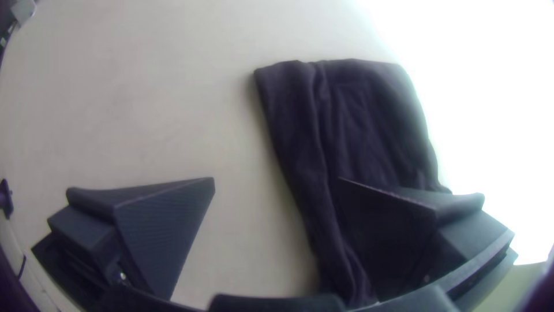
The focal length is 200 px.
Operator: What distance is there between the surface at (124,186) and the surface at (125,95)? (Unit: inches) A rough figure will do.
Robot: 3
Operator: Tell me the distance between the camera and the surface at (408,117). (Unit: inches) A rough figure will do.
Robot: 8
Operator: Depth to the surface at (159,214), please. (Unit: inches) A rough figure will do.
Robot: 2
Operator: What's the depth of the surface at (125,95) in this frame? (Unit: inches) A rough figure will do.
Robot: 6
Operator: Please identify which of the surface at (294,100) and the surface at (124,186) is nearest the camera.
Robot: surface at (124,186)
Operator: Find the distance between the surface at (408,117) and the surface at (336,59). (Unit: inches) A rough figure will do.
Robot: 5
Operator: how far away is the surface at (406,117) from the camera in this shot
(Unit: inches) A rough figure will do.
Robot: 8
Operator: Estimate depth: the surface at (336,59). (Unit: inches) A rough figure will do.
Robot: 9
